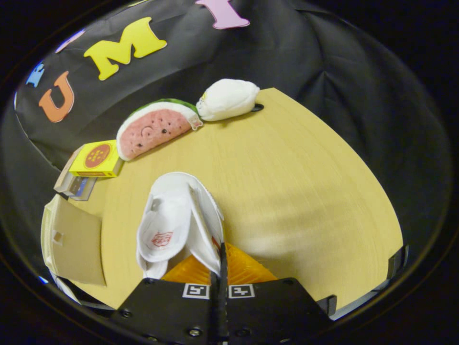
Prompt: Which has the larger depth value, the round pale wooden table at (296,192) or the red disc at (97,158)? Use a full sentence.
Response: Ranking the round pale wooden table at (296,192) and the red disc at (97,158) by depth, the farther comes out as the red disc.

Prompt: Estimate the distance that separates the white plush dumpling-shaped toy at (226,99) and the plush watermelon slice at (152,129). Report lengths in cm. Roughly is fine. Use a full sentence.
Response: Measured in 3D, the distance from the white plush dumpling-shaped toy at (226,99) to the plush watermelon slice at (152,129) is 24 centimeters.

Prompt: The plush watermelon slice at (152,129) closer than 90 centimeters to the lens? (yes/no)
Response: Yes.

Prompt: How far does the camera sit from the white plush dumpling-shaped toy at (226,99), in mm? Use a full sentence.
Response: The distance from the camera to the white plush dumpling-shaped toy at (226,99) is 381 millimeters.

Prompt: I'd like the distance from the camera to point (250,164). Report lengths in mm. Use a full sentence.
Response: Point (250,164) is at a depth of 330 millimeters.

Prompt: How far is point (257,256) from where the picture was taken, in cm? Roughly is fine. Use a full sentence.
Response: The depth of point (257,256) is 20 centimeters.

